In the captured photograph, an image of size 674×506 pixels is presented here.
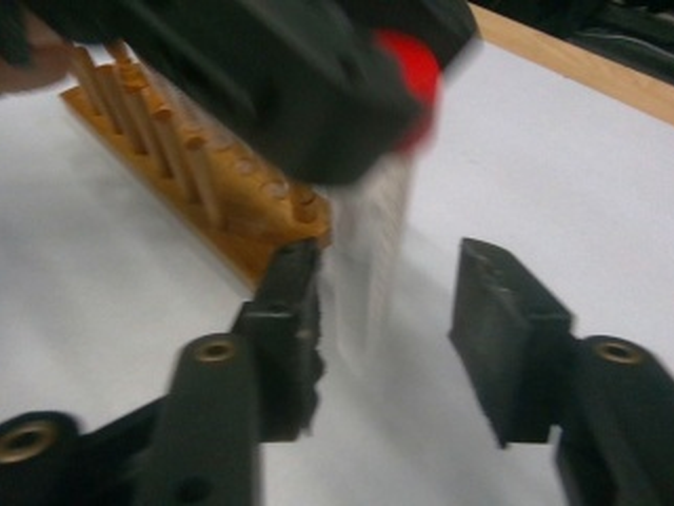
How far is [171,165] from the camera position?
0.251 meters

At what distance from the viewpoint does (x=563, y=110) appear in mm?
350

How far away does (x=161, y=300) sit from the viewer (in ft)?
0.803

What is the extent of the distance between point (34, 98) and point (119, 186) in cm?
14.4

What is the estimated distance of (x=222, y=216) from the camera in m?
0.250

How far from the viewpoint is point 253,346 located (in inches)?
2.98

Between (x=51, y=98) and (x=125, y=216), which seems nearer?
(x=125, y=216)

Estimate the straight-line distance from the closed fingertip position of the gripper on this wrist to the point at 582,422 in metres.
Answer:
0.056

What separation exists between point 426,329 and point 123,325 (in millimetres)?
155

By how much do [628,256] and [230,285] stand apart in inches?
8.94

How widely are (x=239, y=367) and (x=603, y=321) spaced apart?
0.226m

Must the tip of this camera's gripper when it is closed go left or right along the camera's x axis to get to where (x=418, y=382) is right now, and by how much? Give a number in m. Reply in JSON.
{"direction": "right", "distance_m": 0.028}

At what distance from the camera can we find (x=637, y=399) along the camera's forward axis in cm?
6.0

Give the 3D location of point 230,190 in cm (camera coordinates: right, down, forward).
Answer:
(-6.4, -3.7, 27.5)

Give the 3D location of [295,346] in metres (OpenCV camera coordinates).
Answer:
(-0.007, 0.016, 0.076)

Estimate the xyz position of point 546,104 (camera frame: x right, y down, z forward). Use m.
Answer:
(0.164, -0.117, 0.356)

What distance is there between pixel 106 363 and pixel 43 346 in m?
0.035

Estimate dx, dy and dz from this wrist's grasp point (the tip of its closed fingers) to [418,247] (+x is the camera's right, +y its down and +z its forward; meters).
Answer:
(0.037, -0.010, 0.155)

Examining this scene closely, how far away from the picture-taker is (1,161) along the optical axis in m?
0.317

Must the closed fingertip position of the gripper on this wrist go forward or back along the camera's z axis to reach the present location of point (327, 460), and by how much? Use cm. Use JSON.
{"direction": "forward", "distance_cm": 8.1}

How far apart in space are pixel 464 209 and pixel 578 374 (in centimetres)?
22.5

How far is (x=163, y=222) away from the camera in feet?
0.919

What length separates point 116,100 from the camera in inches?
10.55

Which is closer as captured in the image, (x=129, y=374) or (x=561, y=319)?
(x=561, y=319)

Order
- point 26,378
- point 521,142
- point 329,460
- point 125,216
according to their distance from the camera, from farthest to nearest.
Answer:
point 521,142, point 125,216, point 26,378, point 329,460

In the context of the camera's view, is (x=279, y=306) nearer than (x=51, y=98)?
Yes

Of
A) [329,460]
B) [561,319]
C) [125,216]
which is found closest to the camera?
[561,319]
